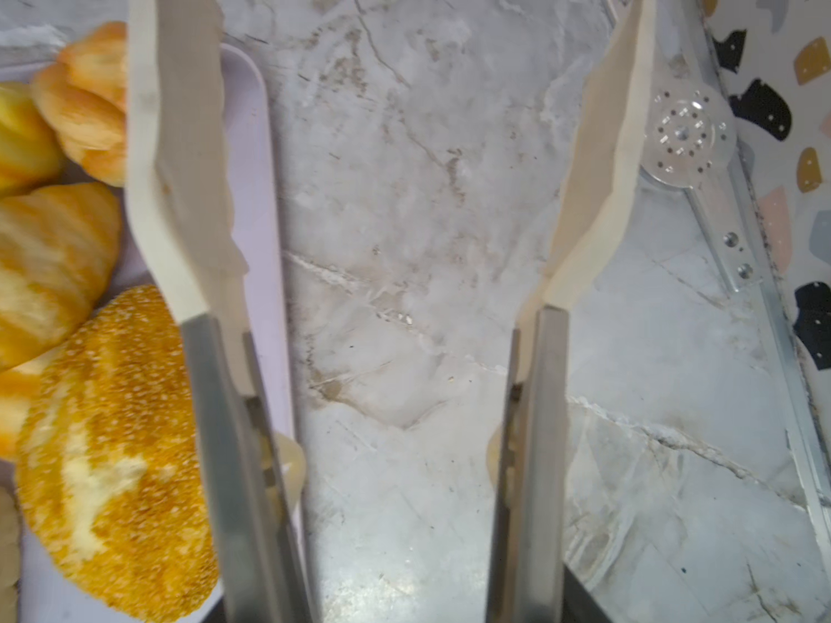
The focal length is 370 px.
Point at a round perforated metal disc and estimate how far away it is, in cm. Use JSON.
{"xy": [689, 149], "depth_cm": 23.5}
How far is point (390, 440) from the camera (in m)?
0.232
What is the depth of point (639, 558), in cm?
22.6
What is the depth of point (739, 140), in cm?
28.9
